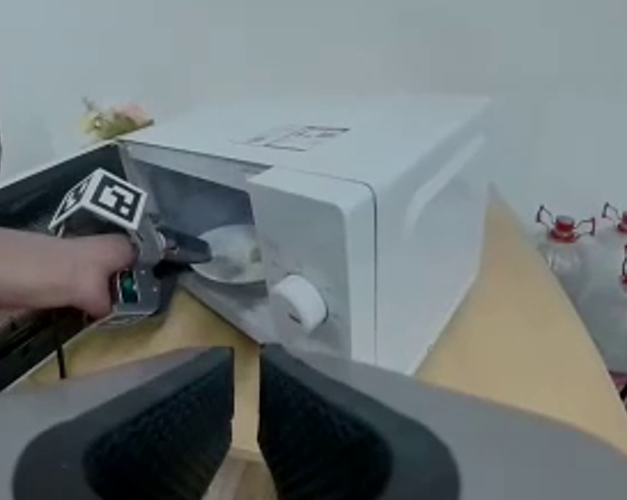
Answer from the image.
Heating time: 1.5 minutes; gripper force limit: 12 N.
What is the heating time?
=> 1.5 minutes
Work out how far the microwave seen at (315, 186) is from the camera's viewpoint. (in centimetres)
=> 20.2 cm
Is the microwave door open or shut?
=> The microwave door is open.
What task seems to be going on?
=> Someone seems to be using a hand-held gripper to put a white dish into a microwave or take it out.
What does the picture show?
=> A hand working a gripper with a black-and-white marker cube reaches into an open white microwave on a wooden table, with another gripper's jaws in the foreground and clear red-capped bottles to the right.
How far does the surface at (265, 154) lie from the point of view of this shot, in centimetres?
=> 26.9 cm
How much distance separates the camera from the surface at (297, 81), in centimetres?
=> 97.3 cm
